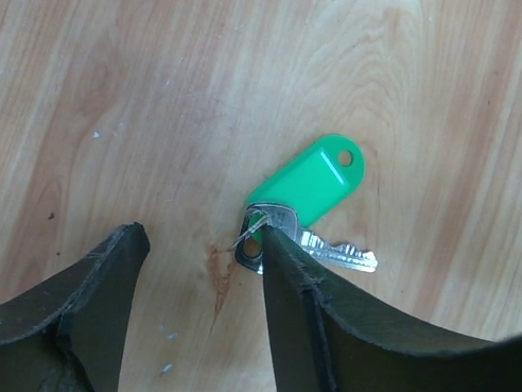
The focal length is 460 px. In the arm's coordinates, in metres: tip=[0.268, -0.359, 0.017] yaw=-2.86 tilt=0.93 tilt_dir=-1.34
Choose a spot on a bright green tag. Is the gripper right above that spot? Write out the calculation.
Bright green tag: pixel (320, 177)
Spot straight below the gripper: (196, 235)
Gap right in the picture ≈ 0.043 m
Gap up in the picture ≈ 0.020 m
Picture right, in the arm's axes = (cos(yaw), sin(yaw)) = (cos(-2.86), sin(-2.86)) = (-0.961, -0.278)
Picture up, in the arm's axes = (-sin(yaw), cos(yaw)) = (0.278, -0.961)
Move = gap right · picture right + gap up · picture up = 0.043 · (-0.961, -0.278) + 0.020 · (0.278, -0.961) = (-0.036, -0.031) m
Goal = tip + move = (0.268, -0.359) + (-0.036, -0.031) = (0.232, -0.390) m
Length of the move = √((-0.036)² + (-0.031)²) = 0.048 m
Lined up (within 0.02 m)? 0.048 ≥ 0.02, so no
